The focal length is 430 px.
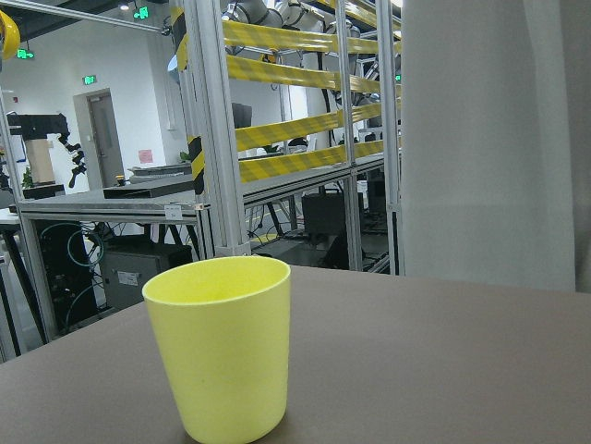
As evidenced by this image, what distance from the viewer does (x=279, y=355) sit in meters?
0.24

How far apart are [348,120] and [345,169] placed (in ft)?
0.87

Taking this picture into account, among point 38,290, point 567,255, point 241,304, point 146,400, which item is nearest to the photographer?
point 241,304

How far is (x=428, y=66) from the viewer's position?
37.19 inches

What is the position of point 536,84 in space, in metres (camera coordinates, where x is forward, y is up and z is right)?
(0.823, 0.268, 0.463)

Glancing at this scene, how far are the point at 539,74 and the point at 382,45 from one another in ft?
1.11

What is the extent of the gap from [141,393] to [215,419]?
0.10 m

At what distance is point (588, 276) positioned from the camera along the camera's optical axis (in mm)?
826

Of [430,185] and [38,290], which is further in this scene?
[38,290]

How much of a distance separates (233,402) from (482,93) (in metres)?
0.88

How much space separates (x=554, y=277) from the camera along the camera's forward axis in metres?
0.84

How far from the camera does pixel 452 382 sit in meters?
0.29

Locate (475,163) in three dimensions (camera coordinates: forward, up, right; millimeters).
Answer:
(937, 132, 393)

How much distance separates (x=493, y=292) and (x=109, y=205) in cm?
153.5

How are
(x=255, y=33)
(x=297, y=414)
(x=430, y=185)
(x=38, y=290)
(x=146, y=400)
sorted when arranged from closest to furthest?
(x=297, y=414), (x=146, y=400), (x=430, y=185), (x=255, y=33), (x=38, y=290)

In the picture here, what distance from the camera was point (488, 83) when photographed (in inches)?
35.19

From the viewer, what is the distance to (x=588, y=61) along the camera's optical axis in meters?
0.78

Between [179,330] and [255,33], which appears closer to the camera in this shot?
[179,330]

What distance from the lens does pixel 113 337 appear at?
407 mm

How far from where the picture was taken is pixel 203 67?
1.652 ft

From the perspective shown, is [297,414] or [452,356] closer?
[297,414]

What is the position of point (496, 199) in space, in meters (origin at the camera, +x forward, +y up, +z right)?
(0.923, 0.053, 0.432)
